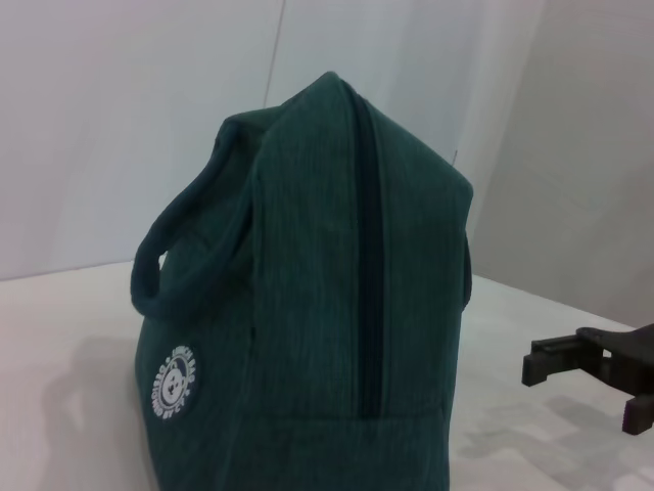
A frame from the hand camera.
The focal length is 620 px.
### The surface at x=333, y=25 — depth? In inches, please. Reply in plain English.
The surface at x=333, y=25 lies at roughly 30.1 in from the camera.

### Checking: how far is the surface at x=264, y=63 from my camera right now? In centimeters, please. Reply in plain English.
Looking through the camera, the surface at x=264, y=63 is about 68.1 cm away.

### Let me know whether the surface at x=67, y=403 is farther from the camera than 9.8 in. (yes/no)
yes

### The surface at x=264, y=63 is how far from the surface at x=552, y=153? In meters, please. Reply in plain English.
The distance separating the surface at x=552, y=153 and the surface at x=264, y=63 is roughly 0.984 m.

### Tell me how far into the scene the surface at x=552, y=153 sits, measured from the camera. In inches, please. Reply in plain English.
The range from the camera to the surface at x=552, y=153 is 57.5 in.

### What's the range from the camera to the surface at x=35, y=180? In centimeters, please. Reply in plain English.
The depth of the surface at x=35, y=180 is 49.7 cm.

